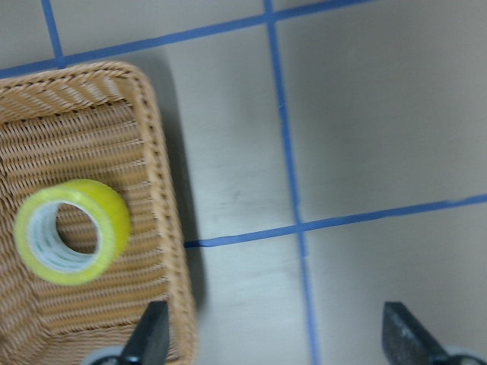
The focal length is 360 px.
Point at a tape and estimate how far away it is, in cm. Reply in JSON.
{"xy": [44, 254], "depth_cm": 37.3}
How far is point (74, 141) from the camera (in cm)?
39.9
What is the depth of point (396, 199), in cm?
41.4
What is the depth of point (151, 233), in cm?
41.9
